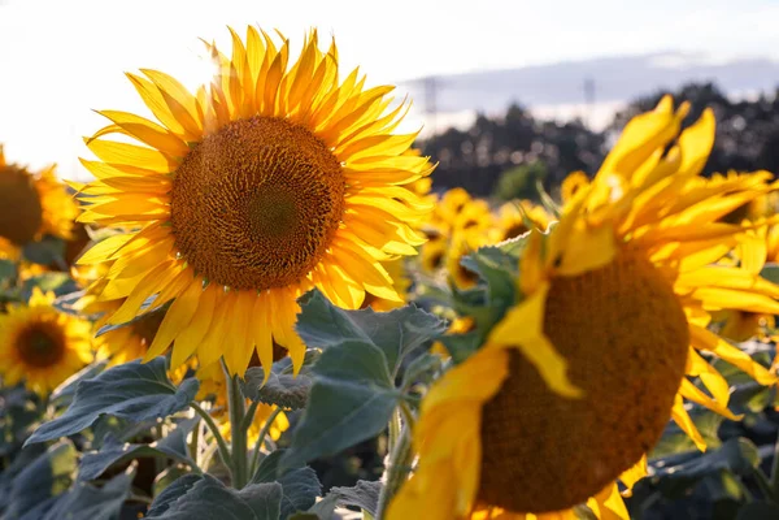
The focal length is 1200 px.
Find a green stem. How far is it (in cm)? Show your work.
Pixel: (236, 429)
Edges: (222, 359), (240, 488)
Size in pixels = sqrt((240 - 222)^2 + (488 - 359)^2) = 130 px
Actual size: about 10.2 cm
Distance = focal length * actual size / size in pixels = 1200 * 10.2 / 130 = 94.2 cm
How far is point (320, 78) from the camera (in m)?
0.915
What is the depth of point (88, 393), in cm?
90.1
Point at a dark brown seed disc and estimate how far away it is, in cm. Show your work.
Pixel: (614, 385)
Edges: (510, 510), (658, 273)
Size in pixels = sqrt((658 - 510)^2 + (510 - 273)^2) = 279 px
Actual size: about 15.1 cm
Distance = focal length * actual size / size in pixels = 1200 * 15.1 / 279 = 64.9 cm
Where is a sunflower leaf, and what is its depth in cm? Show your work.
Pixel: (121, 398)
Edges: (27, 440), (195, 378)
Size in pixels = sqrt((195 - 27)^2 + (440 - 378)^2) = 179 px
Actual size: about 13.2 cm
Distance = focal length * actual size / size in pixels = 1200 * 13.2 / 179 = 88.5 cm
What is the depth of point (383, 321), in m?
0.733
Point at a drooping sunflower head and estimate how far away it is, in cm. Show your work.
Pixel: (252, 199)
Edges: (101, 295), (405, 108)
Size in pixels = sqrt((405 - 101)^2 + (295 - 108)^2) = 357 px
Actual size: about 27.4 cm
Distance = focal length * actual size / size in pixels = 1200 * 27.4 / 357 = 92.1 cm
